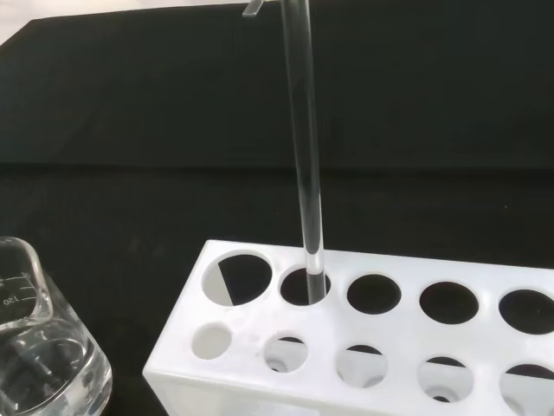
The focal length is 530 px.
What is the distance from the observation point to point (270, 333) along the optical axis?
208mm

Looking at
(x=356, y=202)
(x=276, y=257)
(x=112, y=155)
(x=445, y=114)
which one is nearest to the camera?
(x=276, y=257)

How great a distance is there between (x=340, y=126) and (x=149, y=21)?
0.37m

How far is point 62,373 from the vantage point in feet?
0.97

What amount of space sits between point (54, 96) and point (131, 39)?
5.32 inches

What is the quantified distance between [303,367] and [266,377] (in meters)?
0.01

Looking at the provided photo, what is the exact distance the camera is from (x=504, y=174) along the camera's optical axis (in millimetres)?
377

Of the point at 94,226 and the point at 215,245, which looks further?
the point at 94,226

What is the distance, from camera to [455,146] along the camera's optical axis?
1.341 feet

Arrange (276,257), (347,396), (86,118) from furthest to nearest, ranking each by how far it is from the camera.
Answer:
(86,118), (276,257), (347,396)

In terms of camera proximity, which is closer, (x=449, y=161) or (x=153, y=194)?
(x=449, y=161)

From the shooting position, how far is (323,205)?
1.261ft

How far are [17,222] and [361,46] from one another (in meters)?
0.37

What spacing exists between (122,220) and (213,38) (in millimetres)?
306

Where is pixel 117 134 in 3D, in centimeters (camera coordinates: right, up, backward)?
(-15.3, 7.0, -50.2)

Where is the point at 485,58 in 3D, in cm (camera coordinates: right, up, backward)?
(19.0, 13.9, -49.4)

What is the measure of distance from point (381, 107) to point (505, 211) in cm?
15.7

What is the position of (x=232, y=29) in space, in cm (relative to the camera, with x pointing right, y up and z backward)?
(-5.7, 21.6, -63.7)

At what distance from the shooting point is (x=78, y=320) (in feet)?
0.90

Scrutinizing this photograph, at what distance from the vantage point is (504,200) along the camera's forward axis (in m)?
0.36

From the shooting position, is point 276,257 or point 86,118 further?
point 86,118

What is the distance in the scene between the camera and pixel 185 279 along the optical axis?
0.35 metres

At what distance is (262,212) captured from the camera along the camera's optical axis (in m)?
0.39
